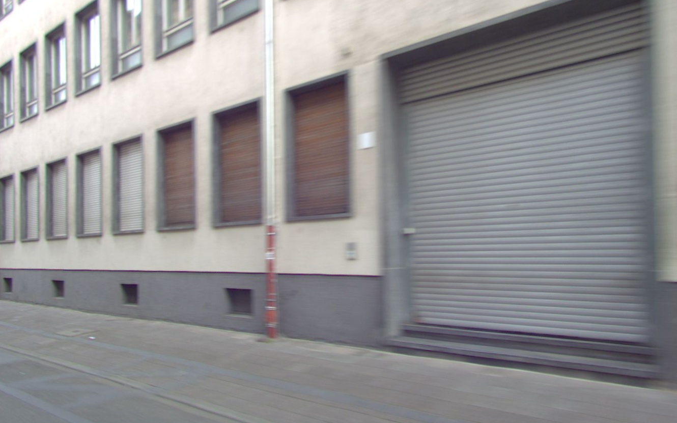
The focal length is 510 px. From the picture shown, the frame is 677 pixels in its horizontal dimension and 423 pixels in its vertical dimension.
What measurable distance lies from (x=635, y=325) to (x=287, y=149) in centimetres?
516

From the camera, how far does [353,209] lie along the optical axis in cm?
706

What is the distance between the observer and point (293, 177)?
802 centimetres

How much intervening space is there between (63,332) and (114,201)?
3.04m

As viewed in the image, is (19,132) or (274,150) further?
(19,132)

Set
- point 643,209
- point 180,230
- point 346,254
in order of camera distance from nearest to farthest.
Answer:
1. point 643,209
2. point 346,254
3. point 180,230

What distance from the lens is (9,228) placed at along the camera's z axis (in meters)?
15.6

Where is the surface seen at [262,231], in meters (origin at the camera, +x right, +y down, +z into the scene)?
(-1.24, 0.33, 8.24)

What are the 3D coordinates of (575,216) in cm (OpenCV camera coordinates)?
(262, 6, 574)

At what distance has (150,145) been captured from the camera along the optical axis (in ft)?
34.2

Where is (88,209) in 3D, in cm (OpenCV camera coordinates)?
(-612, -3, 1225)

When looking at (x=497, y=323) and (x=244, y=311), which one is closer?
(x=497, y=323)

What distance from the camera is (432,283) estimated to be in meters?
6.74

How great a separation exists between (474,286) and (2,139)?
15.8 metres

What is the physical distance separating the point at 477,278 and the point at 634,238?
1.74 m

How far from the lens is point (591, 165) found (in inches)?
224

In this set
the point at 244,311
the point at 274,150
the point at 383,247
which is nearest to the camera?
the point at 383,247

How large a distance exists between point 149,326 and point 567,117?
320 inches

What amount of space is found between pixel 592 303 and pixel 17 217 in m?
15.4

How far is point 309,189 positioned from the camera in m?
7.87

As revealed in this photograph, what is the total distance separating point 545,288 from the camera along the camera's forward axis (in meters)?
5.86

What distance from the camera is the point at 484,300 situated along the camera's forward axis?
6.27m

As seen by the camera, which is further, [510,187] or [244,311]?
[244,311]
